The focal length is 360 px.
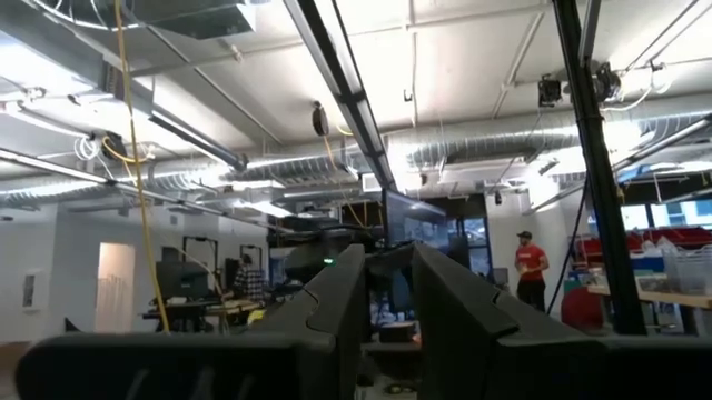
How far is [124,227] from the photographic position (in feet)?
16.236

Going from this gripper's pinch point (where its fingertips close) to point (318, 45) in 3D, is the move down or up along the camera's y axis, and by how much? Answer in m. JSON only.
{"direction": "up", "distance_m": 0.671}

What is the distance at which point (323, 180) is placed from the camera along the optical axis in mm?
4028

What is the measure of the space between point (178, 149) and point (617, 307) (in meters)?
3.962

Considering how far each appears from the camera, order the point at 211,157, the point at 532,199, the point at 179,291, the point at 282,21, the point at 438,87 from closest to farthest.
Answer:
the point at 282,21
the point at 438,87
the point at 179,291
the point at 211,157
the point at 532,199

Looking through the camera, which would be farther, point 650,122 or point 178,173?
point 178,173

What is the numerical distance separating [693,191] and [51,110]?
673.3cm

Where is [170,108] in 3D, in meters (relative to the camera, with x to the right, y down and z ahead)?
(-1.628, -0.822, 3.095)

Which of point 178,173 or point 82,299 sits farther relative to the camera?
point 82,299

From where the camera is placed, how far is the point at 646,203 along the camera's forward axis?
4.367 metres

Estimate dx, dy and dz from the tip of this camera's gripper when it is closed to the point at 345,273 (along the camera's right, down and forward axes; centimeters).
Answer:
(-1.3, -0.3, -2.6)

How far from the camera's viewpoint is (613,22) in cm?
236.8

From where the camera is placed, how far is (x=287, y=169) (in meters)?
3.781

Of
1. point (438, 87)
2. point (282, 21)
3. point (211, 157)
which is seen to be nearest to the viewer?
point (282, 21)

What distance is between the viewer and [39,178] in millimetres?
3926

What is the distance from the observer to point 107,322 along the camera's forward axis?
448.7 centimetres

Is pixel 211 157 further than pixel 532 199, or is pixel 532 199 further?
pixel 532 199

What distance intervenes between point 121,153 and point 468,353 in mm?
4269

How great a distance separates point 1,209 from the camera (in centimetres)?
423.0

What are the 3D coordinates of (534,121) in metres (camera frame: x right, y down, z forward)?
(1.559, -0.727, 3.186)

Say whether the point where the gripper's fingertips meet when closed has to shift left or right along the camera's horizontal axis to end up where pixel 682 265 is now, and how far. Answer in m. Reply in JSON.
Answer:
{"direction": "right", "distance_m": 1.648}

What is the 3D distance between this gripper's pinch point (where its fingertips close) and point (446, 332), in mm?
32

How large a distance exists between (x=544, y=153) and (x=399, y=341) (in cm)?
290.7

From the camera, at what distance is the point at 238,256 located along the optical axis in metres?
4.616

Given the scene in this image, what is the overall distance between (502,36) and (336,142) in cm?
177.5

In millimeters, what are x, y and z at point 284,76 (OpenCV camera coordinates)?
(-574, -977, 2758)

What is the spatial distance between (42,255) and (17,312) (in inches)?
26.64
